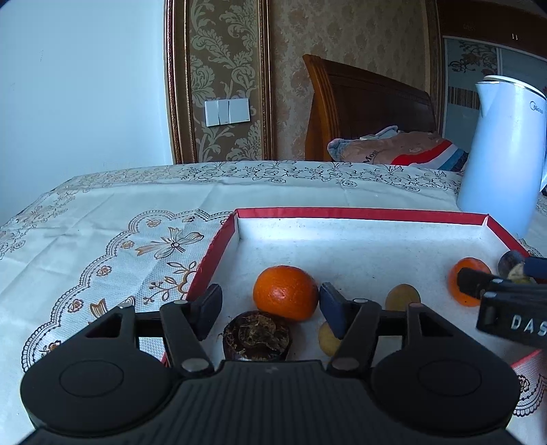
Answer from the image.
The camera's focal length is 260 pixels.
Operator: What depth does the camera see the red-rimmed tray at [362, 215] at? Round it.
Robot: 25 centimetres
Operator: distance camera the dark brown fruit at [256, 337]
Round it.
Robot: 14 centimetres
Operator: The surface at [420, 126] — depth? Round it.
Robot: 176 centimetres
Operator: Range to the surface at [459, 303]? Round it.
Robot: 17 centimetres
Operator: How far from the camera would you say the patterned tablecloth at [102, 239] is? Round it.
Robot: 28 centimetres
